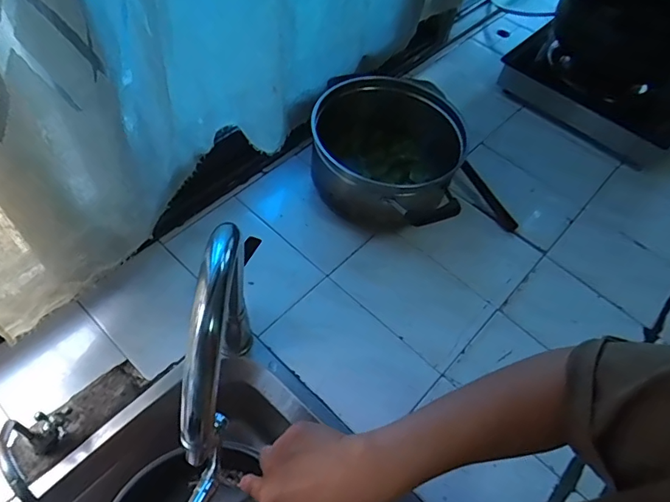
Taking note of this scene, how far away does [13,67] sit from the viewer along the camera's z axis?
38.5 cm

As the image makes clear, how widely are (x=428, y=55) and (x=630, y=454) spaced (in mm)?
898

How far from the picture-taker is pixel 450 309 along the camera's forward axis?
740 mm

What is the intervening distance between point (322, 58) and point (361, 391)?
53.3 cm

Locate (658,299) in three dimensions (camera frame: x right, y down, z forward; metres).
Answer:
(0.522, 0.078, 0.801)

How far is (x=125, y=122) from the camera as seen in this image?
522 millimetres

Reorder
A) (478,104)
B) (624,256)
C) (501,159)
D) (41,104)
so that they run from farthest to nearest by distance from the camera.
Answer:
(478,104) > (501,159) > (624,256) > (41,104)

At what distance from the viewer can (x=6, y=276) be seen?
50.5cm

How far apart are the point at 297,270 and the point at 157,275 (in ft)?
0.71

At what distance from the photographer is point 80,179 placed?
1.718 ft

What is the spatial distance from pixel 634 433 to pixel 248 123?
0.59 m

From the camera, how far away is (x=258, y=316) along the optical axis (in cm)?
69.2

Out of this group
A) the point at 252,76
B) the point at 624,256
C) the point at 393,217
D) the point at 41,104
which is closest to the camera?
the point at 41,104

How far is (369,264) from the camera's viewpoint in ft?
2.48

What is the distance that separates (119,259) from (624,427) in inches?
23.72

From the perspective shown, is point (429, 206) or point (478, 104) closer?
point (429, 206)

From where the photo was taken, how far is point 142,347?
656 mm

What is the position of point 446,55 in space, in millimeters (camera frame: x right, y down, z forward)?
(250, -443, 1094)

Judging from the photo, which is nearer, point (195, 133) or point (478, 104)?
point (195, 133)

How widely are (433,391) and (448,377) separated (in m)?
0.03

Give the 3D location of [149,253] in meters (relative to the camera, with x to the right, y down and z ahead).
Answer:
(-0.291, 0.004, 0.730)

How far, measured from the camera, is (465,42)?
3.799ft
